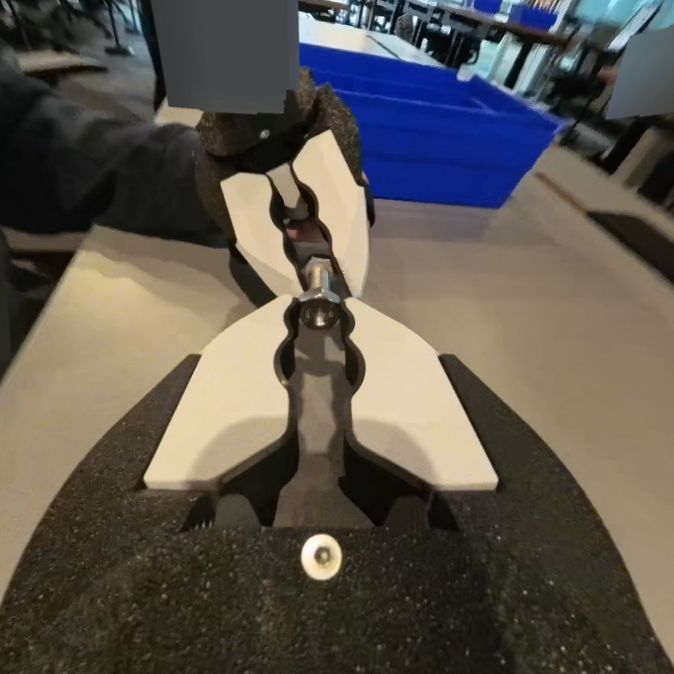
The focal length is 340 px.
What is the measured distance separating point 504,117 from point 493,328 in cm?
22.2

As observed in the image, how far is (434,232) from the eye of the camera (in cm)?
36.6

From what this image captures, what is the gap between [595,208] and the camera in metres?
0.505

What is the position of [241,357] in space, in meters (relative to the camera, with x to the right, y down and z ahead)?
(-0.027, 0.005, 0.092)

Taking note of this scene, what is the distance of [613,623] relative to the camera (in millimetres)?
49

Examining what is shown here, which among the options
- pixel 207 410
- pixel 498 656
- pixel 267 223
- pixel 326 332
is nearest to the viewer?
pixel 498 656

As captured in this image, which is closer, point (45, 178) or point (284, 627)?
point (284, 627)

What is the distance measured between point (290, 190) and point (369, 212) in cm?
5.1

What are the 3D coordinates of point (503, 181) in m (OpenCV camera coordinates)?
(0.195, -0.186, 0.400)

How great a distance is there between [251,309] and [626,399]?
281mm

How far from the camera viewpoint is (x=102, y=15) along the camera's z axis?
3.209m

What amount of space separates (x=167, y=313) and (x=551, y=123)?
1.414 ft

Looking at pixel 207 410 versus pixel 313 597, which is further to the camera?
pixel 207 410

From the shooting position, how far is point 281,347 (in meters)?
0.096

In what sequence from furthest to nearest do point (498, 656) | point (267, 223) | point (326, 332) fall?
1. point (326, 332)
2. point (267, 223)
3. point (498, 656)

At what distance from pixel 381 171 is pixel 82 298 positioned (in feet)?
1.004

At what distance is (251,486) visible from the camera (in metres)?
0.067

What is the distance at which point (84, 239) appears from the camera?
0.255 m

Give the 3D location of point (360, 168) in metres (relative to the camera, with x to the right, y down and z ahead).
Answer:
(0.011, -0.085, 0.166)

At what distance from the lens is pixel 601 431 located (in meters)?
0.233

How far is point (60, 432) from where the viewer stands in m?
0.159

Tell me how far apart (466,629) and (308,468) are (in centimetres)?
13.8
